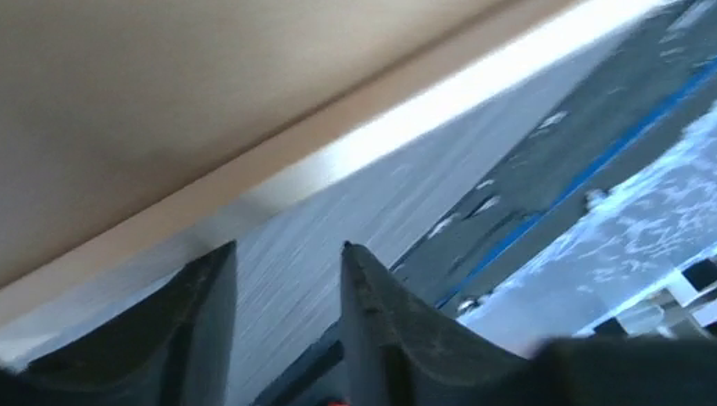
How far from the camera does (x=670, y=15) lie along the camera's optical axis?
0.583ft

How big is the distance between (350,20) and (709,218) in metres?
0.429

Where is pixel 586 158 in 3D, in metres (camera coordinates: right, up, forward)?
(0.086, 0.017, 0.239)

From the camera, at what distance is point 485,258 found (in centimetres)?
28.3

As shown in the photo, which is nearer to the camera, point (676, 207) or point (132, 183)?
point (132, 183)

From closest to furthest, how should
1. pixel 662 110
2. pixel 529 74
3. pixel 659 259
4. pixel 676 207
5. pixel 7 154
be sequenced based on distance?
pixel 7 154
pixel 529 74
pixel 662 110
pixel 676 207
pixel 659 259

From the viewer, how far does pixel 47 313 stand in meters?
0.136

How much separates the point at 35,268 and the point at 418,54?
0.329 feet

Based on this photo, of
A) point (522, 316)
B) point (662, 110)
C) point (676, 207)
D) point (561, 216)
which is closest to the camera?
point (662, 110)

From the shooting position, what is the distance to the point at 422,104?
141mm

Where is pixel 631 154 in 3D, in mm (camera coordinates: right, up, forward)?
(110, 20, 253)

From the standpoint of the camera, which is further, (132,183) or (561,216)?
(561,216)

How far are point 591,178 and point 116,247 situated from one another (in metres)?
0.196

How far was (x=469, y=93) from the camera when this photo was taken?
0.485ft

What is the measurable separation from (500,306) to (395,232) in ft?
0.603

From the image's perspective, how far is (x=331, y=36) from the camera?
11.8 centimetres

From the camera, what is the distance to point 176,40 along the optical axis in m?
0.099

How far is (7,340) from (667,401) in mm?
145

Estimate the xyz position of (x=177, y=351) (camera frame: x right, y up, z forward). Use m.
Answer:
(-0.024, -0.019, 0.077)

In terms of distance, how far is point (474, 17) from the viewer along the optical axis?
5.37 inches

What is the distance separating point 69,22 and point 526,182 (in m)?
0.181

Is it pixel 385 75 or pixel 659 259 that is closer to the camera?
pixel 385 75

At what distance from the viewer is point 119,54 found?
0.095 meters
